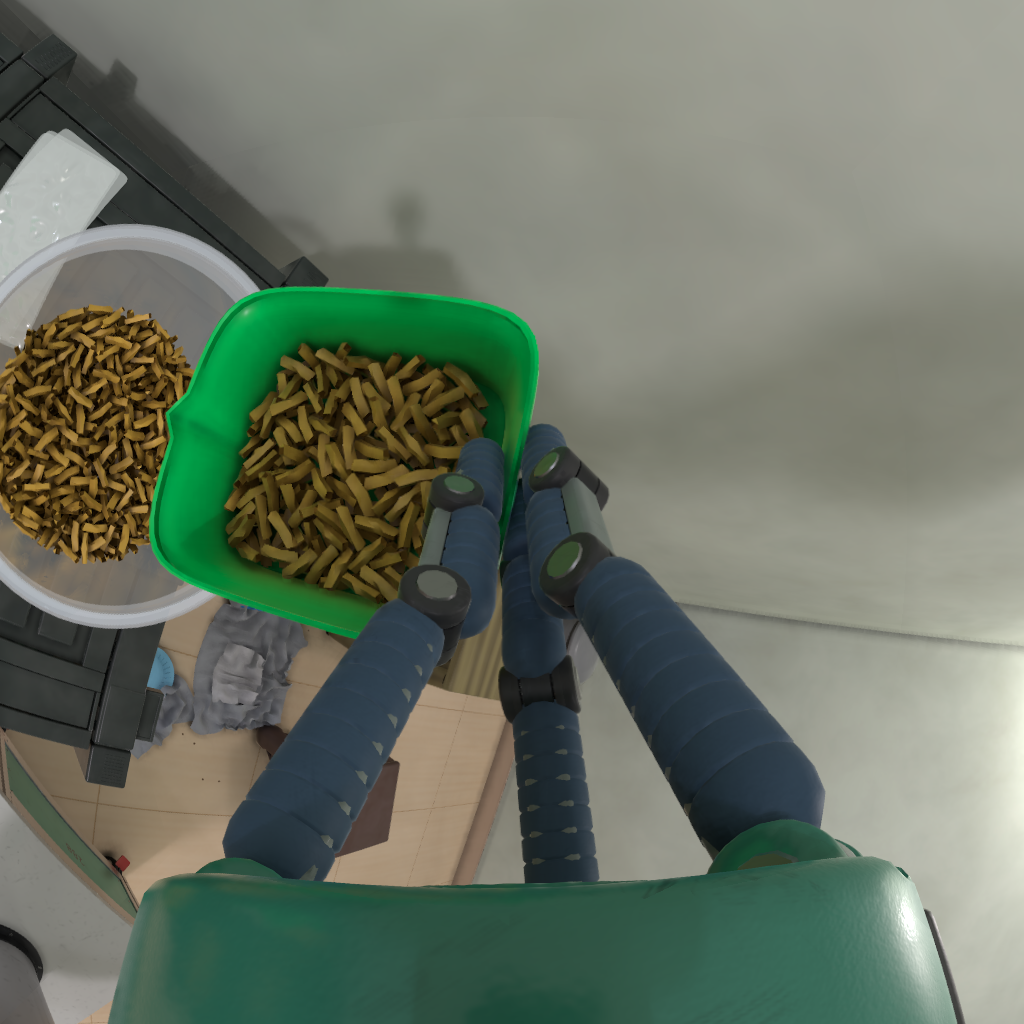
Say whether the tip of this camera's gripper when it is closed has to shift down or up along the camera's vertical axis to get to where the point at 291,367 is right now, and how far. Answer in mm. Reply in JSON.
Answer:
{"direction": "up", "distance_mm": 55}

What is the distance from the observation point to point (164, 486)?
16.6 cm

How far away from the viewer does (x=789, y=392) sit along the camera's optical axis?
1.804ft

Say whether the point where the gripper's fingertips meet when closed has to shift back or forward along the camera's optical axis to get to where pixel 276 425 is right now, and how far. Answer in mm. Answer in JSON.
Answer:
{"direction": "forward", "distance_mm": 42}

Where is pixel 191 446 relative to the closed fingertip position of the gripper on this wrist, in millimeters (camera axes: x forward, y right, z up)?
(8, -131, 16)

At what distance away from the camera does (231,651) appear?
969 millimetres

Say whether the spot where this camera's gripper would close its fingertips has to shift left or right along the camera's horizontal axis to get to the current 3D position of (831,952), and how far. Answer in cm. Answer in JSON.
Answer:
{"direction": "right", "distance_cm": 1.8}

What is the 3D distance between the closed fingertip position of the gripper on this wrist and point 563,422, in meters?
0.672

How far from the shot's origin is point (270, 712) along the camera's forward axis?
1058mm

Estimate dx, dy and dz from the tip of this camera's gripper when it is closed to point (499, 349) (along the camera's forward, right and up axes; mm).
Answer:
(15, -6, 50)

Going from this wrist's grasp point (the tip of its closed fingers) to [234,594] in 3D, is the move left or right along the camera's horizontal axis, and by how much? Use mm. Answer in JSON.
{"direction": "left", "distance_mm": 97}

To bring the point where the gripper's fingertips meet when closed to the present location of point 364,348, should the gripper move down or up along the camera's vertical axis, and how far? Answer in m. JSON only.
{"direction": "up", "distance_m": 0.061}

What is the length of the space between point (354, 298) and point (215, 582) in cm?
11.9

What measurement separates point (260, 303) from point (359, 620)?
13.7 cm

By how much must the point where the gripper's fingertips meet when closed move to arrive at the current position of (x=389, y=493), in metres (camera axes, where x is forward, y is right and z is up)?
(0.029, -0.050, -0.003)

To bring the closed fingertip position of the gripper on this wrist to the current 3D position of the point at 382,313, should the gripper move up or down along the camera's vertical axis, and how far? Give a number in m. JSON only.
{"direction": "up", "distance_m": 0.066}

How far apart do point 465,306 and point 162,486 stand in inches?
5.38

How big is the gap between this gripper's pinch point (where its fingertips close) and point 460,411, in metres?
0.060

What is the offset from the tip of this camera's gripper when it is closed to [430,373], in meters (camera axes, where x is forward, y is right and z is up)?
(0.035, -0.035, 0.047)

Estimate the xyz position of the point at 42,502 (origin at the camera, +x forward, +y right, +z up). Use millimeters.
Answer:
(201, -272, 5)
